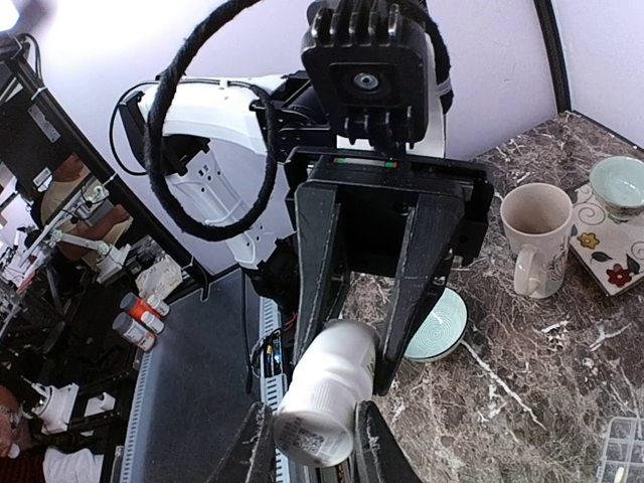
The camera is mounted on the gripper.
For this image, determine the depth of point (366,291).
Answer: 582 millimeters.
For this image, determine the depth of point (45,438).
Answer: 697 millimeters.
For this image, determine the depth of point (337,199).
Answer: 145 millimeters.
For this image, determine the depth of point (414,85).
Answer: 88 millimeters.
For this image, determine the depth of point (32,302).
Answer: 2396 millimeters.
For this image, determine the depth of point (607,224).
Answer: 395 millimeters.
